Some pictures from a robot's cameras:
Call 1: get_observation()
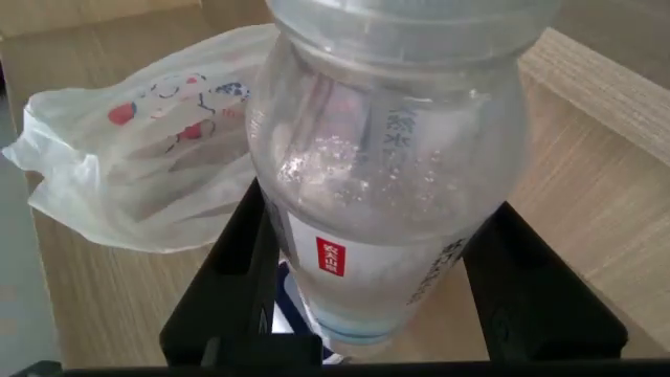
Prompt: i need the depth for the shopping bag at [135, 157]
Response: About 38.4 cm

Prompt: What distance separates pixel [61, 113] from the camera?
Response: About 29.4 cm

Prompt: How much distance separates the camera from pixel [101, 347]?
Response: About 29.7 cm

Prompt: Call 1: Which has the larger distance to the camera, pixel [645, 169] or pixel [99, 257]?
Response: Pixel [99, 257]

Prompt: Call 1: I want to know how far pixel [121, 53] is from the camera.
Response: About 55.2 cm

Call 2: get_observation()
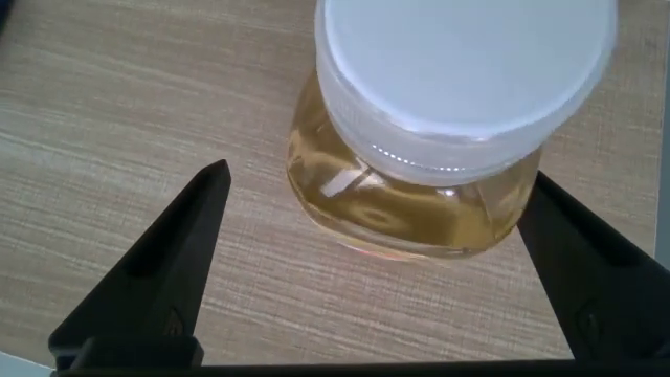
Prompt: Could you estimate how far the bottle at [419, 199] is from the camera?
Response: About 8.4 cm

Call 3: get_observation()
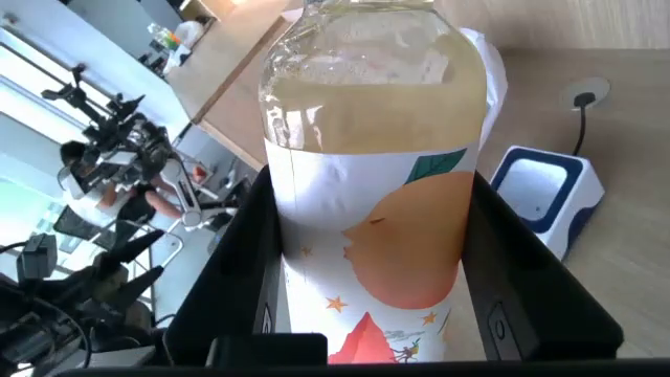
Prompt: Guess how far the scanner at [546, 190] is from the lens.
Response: About 36.8 cm

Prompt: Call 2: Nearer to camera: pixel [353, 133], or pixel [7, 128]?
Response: Pixel [353, 133]

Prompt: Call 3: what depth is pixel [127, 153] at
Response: About 168.2 cm

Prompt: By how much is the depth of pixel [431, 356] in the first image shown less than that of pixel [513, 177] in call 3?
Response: 7.5 cm

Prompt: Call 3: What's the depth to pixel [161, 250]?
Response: About 325.1 cm

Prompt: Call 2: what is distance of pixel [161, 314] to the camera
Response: About 7.2 cm

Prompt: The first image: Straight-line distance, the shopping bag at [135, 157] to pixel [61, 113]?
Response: About 9.6 cm

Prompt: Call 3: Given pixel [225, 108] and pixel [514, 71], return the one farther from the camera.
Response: Pixel [225, 108]

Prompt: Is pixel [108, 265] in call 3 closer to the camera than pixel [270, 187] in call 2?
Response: No

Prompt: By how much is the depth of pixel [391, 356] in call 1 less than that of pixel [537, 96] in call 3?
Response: 20.8 cm

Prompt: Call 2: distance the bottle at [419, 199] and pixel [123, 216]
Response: About 22.3 cm

